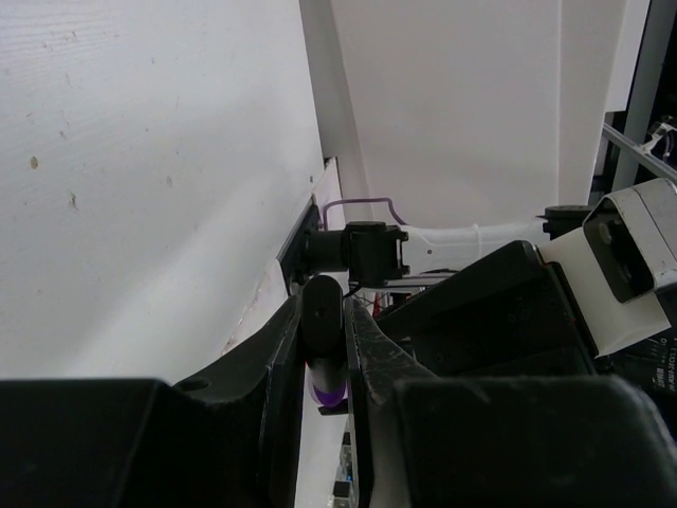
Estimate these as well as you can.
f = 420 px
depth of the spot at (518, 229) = 53.6 cm
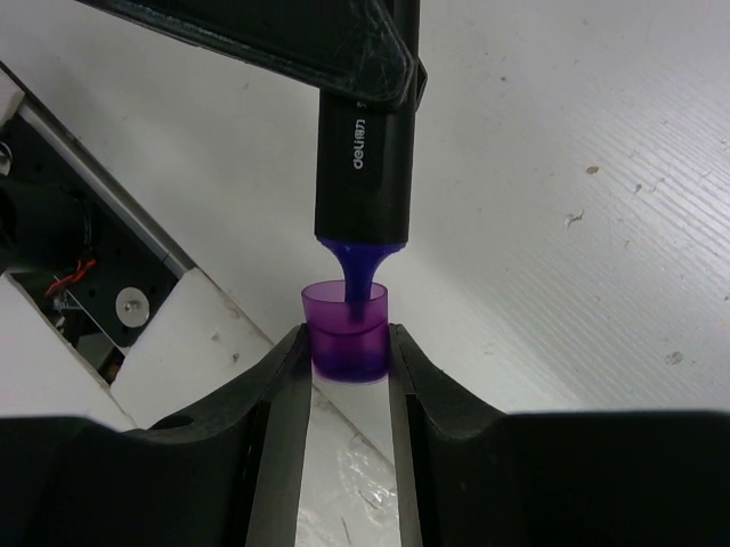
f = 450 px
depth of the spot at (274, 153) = 29.4 cm
